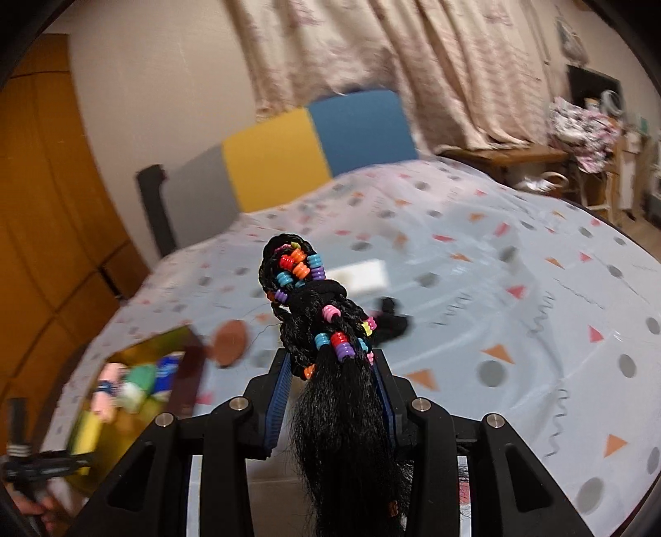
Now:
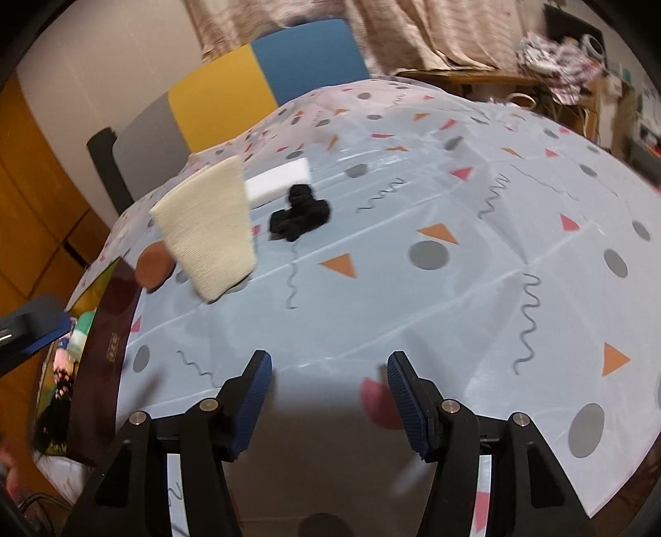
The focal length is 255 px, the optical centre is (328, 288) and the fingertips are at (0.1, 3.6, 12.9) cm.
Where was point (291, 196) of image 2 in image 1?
[383, 312]
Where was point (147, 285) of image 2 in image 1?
[220, 361]
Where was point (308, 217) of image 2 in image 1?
[394, 331]
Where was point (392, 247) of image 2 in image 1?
[464, 365]
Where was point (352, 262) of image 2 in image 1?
[433, 376]
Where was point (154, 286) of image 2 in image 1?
[227, 364]
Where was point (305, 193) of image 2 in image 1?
[391, 308]
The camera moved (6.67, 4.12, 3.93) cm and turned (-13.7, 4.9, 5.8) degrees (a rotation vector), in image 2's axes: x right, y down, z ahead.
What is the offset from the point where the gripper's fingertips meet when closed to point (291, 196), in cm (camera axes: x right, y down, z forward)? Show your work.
Match in image 1: (383, 312)
Lens distortion: small
With the camera's turn undone = (383, 312) rotated by (13.7, -4.9, -5.8) degrees = (360, 246)
Disparity in x = 360 − 291 = 69 px
Pixels from centre = 360 − 328 = 32 px
Depth = (focal length × move right − pixels from centre × move ahead) ÷ disparity = (255 × 6.67 − 32 × 3.93) ÷ 69 = (1700.85 − 125.76) ÷ 69 = 1575.09 ÷ 69 = 22.8 cm
Right of the camera ≈ -3.5 cm
Down from the camera ≈ -8.6 cm
From the fingertips = (right, down, depth) − fingertips = (-3.5, -8.6, 22.8) − (0.1, 3.6, 12.9) = (-3.6, -12.2, 9.9) cm
Is that point where the fingertips would close? no
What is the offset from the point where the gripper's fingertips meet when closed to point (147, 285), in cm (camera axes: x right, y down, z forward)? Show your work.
Match in image 1: (220, 361)
Lens distortion: too large to triangulate
Depth ≈ 25.7 cm
Right of the camera ≈ -22.4 cm
Down from the camera ≈ -0.4 cm
From the fingertips = (right, down, depth) − fingertips = (-22.4, -0.4, 25.7) − (0.1, 3.6, 12.9) = (-22.5, -4.0, 12.8) cm
Is that point where the fingertips would close? no
